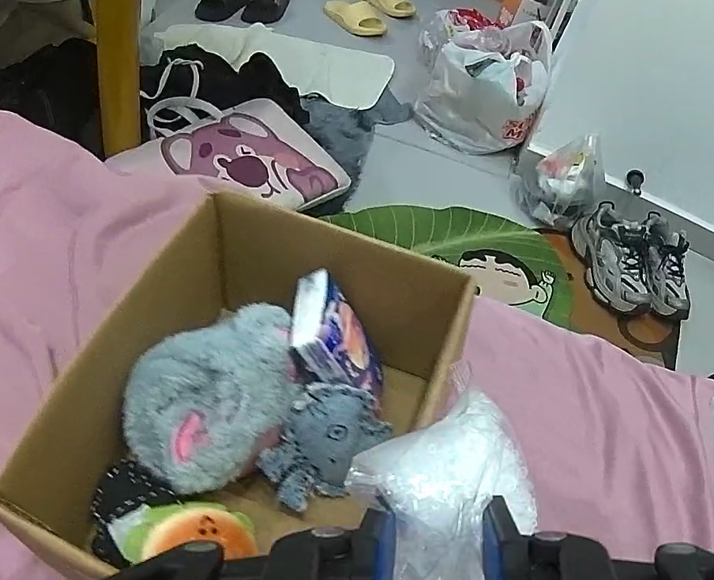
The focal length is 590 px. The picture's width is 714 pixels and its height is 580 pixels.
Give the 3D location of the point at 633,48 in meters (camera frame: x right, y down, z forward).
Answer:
(0.546, -0.520, 1.051)

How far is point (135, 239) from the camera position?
38.7cm

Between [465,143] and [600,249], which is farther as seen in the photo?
[465,143]

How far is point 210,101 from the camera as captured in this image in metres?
1.119

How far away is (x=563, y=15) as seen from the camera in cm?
127.6

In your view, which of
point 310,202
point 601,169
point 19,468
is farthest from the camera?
point 601,169

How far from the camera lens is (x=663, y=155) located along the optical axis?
46.56 inches

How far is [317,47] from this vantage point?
1.512 meters

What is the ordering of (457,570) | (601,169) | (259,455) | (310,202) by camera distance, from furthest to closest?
(601,169) > (310,202) > (259,455) > (457,570)

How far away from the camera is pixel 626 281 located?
1043 mm

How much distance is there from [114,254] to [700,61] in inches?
45.50

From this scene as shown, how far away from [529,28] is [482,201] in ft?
1.516

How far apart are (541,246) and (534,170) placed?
0.193 metres

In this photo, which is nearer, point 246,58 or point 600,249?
point 600,249

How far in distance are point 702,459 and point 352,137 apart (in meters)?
1.069

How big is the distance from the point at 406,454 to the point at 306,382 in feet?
0.485

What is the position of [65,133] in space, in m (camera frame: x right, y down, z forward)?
(-0.551, -0.306, 0.984)

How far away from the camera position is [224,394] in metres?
0.264

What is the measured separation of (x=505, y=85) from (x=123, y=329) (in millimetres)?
1075

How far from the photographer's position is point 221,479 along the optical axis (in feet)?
0.833

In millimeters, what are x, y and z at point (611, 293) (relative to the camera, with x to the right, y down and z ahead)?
(484, -1, 1054)

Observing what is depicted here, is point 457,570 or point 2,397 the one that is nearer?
point 457,570

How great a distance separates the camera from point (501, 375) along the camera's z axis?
0.370 metres
